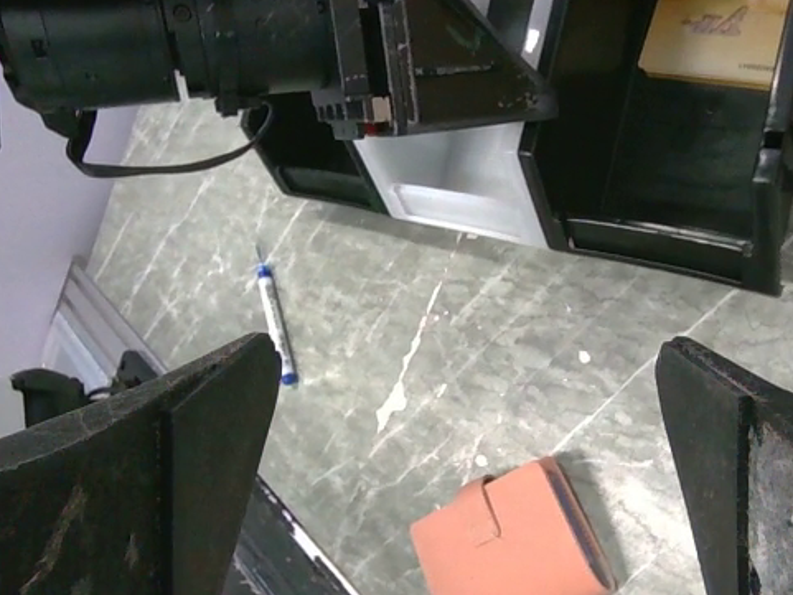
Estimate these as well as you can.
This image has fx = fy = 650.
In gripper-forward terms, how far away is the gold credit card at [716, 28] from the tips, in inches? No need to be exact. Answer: The gold credit card at [716, 28] is 9 in ahead.
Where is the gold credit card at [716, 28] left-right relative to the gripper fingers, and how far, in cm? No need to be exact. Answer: Just about 12 cm right.
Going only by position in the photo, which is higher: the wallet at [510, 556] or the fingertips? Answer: The fingertips are higher in the photo.
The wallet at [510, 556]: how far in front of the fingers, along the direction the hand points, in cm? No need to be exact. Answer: 2 cm from the fingertips.
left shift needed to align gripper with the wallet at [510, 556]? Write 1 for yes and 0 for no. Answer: 0
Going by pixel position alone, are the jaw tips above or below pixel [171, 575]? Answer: In the frame, the jaw tips are above pixel [171, 575].
